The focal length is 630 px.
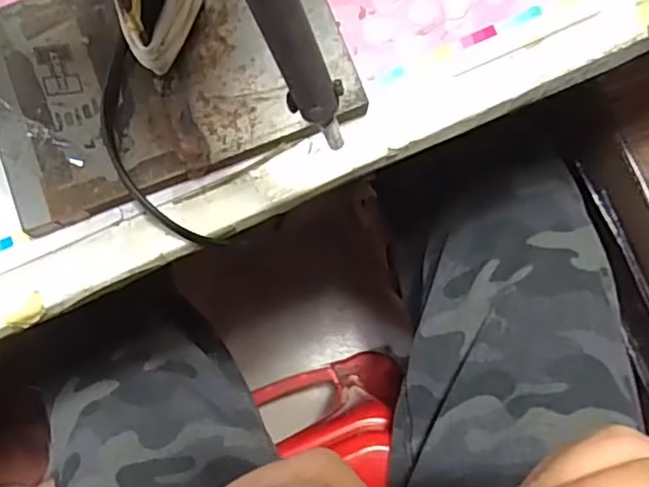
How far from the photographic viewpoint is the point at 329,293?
1.017 meters

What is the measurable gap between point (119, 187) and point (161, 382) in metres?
0.246

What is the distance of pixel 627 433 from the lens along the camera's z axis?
19.2 centimetres

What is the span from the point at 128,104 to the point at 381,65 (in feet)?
0.347

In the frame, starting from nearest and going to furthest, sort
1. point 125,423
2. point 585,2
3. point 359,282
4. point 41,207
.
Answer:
point 41,207 → point 585,2 → point 125,423 → point 359,282

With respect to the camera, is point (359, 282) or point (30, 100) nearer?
point (30, 100)

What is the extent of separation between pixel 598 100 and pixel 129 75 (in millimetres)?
361

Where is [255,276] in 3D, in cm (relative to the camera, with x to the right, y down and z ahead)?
(-11.2, 5.4, 100.1)

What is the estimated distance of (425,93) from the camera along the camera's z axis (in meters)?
0.269

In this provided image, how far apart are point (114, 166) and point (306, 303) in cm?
77.7

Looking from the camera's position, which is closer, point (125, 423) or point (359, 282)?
point (125, 423)

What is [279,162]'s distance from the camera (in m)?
0.263

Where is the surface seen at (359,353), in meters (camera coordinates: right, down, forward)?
(0.050, 0.169, 0.972)

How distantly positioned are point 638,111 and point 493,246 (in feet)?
0.483

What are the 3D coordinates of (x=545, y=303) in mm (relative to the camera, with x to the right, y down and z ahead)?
(143, 41, 440)

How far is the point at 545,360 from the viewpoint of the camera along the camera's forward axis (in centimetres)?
43.5

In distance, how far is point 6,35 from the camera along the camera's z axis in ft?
0.840

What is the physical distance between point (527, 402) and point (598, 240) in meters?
0.134

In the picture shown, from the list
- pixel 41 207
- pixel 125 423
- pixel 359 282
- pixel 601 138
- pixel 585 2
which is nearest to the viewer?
pixel 41 207

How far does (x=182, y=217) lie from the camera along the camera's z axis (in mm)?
258

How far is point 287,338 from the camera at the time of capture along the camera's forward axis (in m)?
0.982

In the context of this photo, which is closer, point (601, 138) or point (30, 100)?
point (30, 100)

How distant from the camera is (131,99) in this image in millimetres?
254
